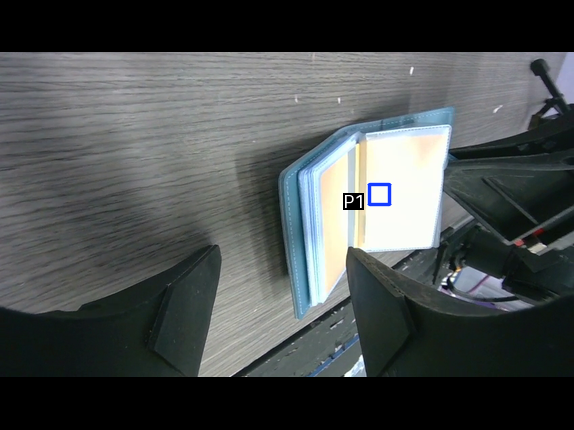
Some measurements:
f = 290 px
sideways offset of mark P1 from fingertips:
6.7 centimetres right
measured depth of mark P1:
20.0 centimetres
